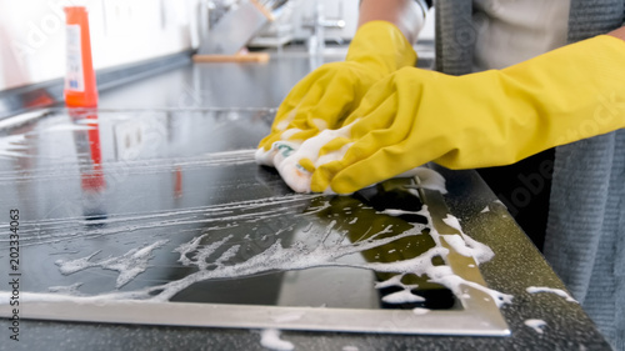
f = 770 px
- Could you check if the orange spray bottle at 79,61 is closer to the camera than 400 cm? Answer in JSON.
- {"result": true}
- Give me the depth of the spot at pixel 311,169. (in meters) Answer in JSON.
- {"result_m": 1.126}
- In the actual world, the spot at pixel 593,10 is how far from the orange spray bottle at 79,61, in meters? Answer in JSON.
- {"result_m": 1.128}
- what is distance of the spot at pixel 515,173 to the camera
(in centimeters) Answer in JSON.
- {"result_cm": 136.7}
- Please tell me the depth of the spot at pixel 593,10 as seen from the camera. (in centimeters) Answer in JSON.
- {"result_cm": 115.0}
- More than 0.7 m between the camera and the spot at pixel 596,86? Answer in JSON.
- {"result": true}
